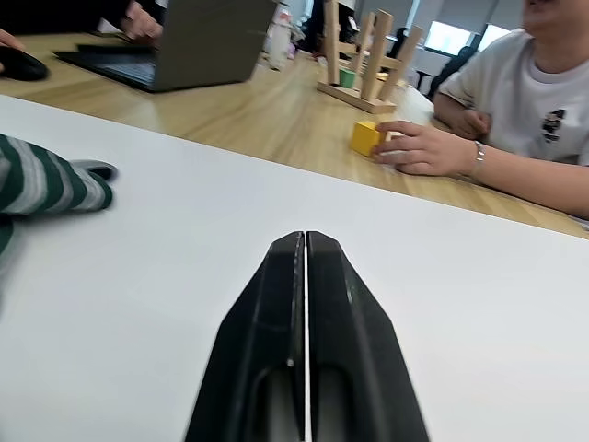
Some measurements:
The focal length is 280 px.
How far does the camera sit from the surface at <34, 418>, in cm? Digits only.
11.3

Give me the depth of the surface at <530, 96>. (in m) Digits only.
0.587

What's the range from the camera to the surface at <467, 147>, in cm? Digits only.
43.9

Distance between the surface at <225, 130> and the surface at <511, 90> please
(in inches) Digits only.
25.9

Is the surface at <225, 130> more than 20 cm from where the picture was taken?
yes

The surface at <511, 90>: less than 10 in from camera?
no

